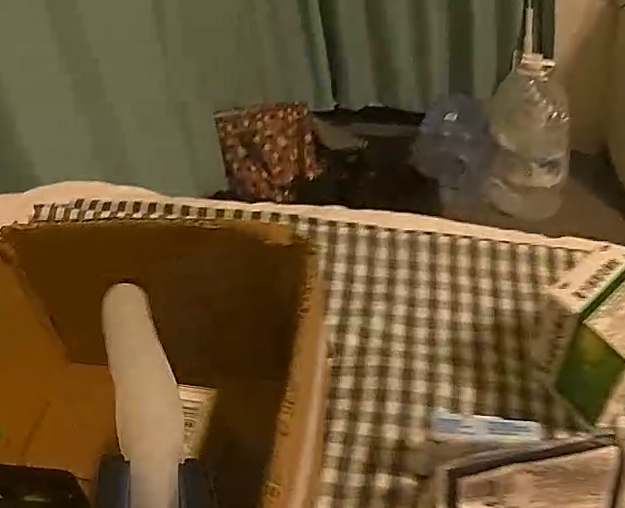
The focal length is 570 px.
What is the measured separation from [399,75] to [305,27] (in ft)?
1.238

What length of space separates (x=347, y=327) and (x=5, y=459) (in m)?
0.278

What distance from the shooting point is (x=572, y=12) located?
1.680 meters

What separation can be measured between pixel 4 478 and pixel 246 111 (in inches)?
57.67

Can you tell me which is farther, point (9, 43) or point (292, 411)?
point (9, 43)

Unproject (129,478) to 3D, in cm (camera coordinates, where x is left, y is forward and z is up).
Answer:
(3.4, 10.0, -4.3)

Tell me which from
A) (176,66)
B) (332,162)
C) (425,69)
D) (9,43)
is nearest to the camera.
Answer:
(9,43)

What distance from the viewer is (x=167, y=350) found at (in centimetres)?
39.5

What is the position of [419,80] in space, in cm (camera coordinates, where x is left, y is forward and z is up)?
(-42.0, 204.3, 63.4)

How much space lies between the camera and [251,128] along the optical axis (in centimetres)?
164.7

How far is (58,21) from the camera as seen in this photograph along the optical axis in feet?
2.692

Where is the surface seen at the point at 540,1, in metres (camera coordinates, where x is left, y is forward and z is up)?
(-0.818, 1.707, 0.845)

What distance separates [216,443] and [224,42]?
1.322 metres

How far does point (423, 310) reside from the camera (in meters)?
0.461

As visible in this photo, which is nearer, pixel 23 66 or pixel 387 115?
pixel 23 66

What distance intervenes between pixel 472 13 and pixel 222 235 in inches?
71.83

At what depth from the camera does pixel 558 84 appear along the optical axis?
1.421m

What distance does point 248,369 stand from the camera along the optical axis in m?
0.395

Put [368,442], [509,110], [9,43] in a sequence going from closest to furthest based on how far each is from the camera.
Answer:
[368,442]
[9,43]
[509,110]

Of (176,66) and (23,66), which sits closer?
(23,66)

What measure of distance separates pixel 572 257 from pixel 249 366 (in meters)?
0.308

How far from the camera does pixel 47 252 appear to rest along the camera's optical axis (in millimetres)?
348

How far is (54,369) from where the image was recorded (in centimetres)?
40.5
